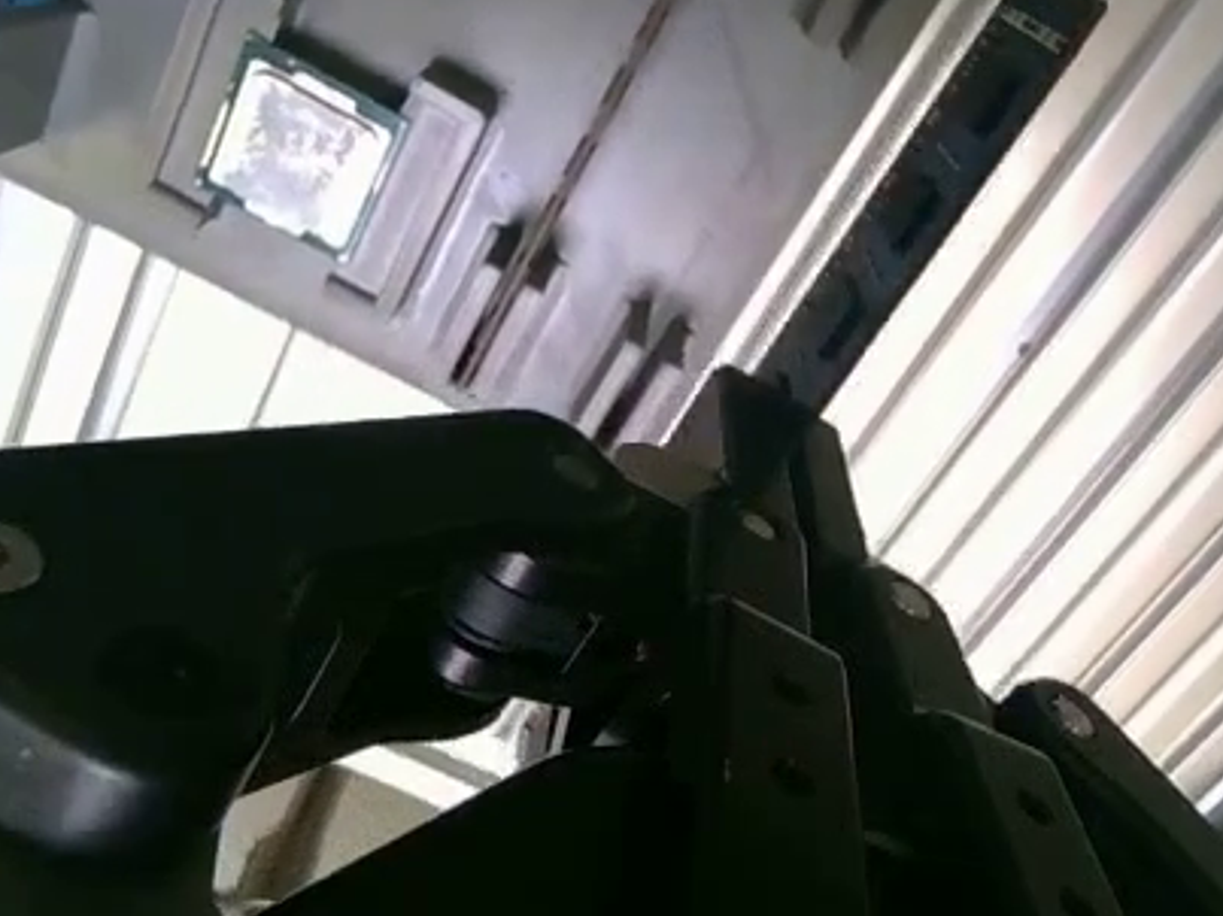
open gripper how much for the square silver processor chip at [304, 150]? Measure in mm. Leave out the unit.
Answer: 36
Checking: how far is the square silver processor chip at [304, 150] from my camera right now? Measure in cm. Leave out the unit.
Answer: 26
